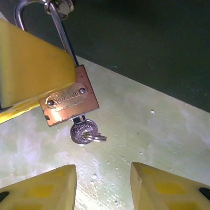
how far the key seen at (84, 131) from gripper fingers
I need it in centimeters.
2.4 cm
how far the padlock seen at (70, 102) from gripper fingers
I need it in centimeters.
4.2 cm
